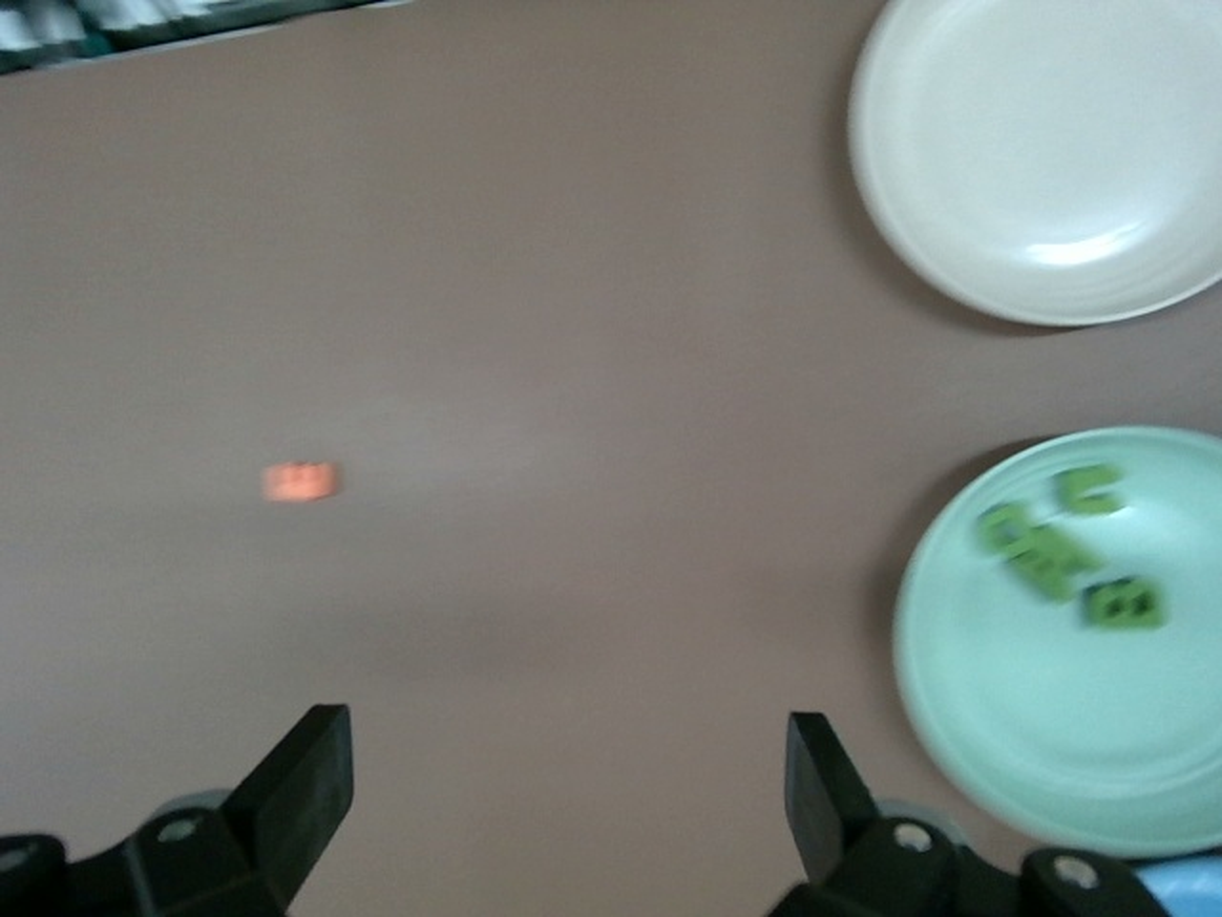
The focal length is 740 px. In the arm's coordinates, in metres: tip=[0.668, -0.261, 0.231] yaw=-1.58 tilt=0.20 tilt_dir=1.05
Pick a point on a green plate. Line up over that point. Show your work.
Green plate: pixel (1070, 726)
Where the gripper would land: (675, 584)
Gap right in the picture: about 0.195 m
Gap up in the picture: about -0.067 m
Picture right, in the arm's axes = (cos(yaw), sin(yaw)) = (cos(-1.58), sin(-1.58)) = (-0.009, -1.000)
Picture up, in the arm's axes = (-sin(yaw), cos(yaw)) = (1.000, -0.009)
Move = gap right * picture right + gap up * picture up = 0.195 * (-0.009, -1.000) + (-0.067) * (1.000, -0.009) = (-0.069, -0.194) m
New position = tip + move = (0.668, -0.261) + (-0.069, -0.194) = (0.599, -0.455) m
Distance to move = sqrt((-0.069)^2 + (-0.194)^2) = 0.206 m
Lined up before moving (within 0.02 m)? 0.206 >= 0.02, so no
